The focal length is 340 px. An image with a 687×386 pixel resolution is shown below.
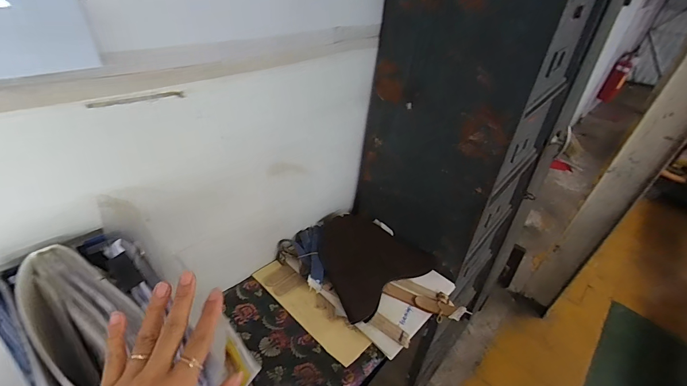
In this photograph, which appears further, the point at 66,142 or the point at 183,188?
the point at 183,188

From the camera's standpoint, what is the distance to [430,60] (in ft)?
2.108

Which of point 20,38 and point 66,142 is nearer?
point 20,38

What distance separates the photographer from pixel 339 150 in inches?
31.63

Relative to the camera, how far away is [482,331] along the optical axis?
1.675 m

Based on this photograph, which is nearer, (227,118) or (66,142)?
(66,142)

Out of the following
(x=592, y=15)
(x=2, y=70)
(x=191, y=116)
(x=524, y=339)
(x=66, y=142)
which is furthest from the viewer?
(x=524, y=339)

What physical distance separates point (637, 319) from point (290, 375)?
1.866 metres

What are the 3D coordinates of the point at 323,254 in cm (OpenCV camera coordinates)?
(-4.8, 14.5, 81.6)

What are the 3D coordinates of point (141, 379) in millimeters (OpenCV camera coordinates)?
(-153, 141, 260)

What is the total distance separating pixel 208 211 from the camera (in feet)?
2.142

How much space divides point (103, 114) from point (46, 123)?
0.235 feet

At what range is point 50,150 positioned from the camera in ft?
1.656

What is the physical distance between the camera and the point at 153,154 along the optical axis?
59.4 centimetres

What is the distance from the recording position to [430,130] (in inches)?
27.44

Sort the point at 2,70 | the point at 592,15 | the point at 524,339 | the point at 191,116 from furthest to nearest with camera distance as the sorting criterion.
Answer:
1. the point at 524,339
2. the point at 592,15
3. the point at 191,116
4. the point at 2,70

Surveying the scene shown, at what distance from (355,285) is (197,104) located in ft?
1.582

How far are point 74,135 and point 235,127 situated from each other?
23.9 centimetres

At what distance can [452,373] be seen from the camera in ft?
4.915

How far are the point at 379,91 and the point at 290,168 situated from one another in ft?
0.837

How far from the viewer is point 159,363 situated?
26.7 centimetres

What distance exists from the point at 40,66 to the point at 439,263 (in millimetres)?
787

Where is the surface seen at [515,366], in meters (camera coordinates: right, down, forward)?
(0.752, 0.757, 1.501)
